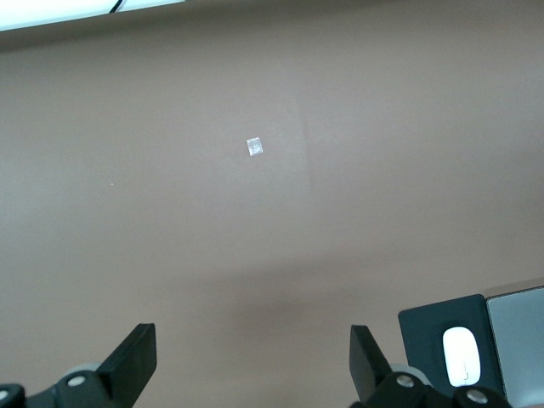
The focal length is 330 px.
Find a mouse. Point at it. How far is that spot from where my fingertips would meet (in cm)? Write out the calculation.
Where the fingertips would meet: at (254, 332), depth: about 16.4 cm
Mouse: at (459, 356), depth: about 60.2 cm
Ahead = object depth - fingertip depth = 60.2 - 16.4 = 43.8 cm
Right of the fingertips: about 35.1 cm
Down from the fingertips: about 21.2 cm
Distance = sqrt(ahead^2 + right^2 + down^2) = sqrt(43.8^2 + 35.1^2 + 21.2^2) = 60.0 cm
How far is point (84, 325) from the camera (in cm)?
63.6
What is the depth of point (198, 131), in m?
0.610
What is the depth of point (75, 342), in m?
0.638
